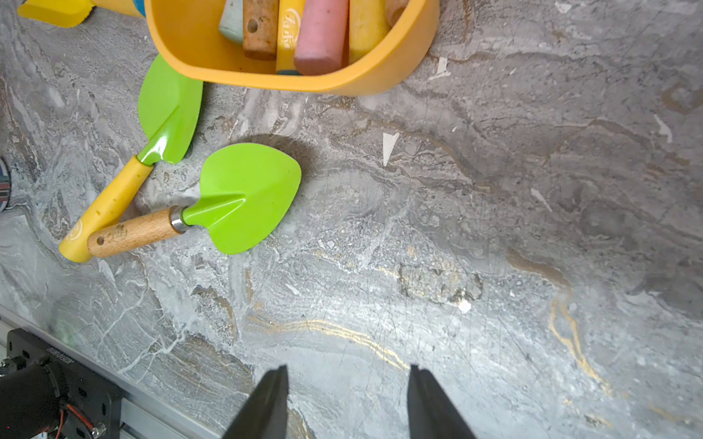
depth to pixel (47, 384) (cm) ... 33.3
farther from viewpoint pixel (268, 402) vs the wooden handle at (137, 232) ... wooden handle at (137, 232)
the yellow handle at (118, 195) depth value (cm) ... 27.4
